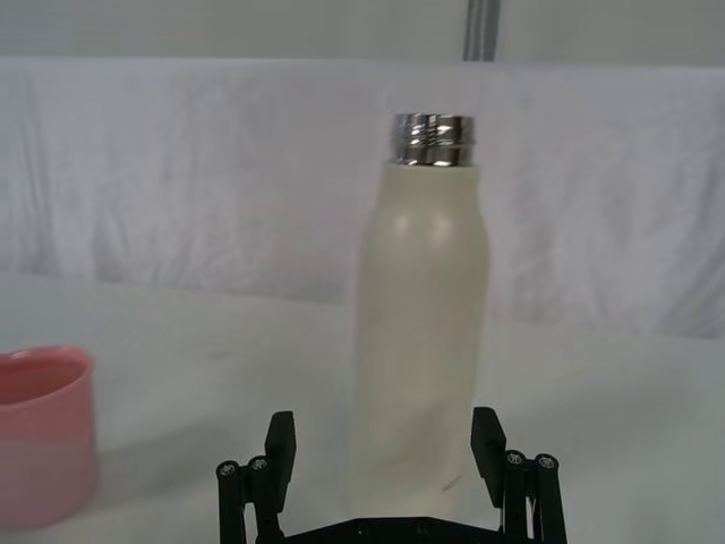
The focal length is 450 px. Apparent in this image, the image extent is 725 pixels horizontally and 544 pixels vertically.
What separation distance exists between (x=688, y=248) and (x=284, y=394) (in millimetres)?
527

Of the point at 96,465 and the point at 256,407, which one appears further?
the point at 256,407

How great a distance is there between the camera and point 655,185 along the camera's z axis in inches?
21.49

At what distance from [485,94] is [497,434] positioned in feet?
1.619

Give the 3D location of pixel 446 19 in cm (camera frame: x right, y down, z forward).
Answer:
(13.4, -43.1, 73.6)

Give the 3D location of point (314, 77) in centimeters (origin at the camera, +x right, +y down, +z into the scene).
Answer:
(-6.7, -25.8, 56.9)

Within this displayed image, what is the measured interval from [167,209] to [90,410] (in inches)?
17.90

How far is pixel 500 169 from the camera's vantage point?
570mm

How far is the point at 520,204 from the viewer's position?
579 mm

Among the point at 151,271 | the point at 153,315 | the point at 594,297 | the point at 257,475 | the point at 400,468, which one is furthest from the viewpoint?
the point at 151,271

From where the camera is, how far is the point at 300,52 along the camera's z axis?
791 mm

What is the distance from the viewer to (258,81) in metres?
0.582

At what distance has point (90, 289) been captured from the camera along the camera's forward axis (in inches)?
24.67

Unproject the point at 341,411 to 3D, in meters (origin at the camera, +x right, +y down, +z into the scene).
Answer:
(-0.020, 0.109, 0.366)

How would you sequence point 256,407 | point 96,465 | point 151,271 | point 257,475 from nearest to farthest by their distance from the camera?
point 257,475 < point 96,465 < point 256,407 < point 151,271

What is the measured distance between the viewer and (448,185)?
205 millimetres

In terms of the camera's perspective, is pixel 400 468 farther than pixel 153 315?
No

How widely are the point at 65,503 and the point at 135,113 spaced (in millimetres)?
537

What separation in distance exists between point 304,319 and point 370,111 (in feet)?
0.906

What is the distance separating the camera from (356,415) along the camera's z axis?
0.260m

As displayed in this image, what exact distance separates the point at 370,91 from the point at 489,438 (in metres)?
0.504

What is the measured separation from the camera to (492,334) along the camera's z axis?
52.2 centimetres
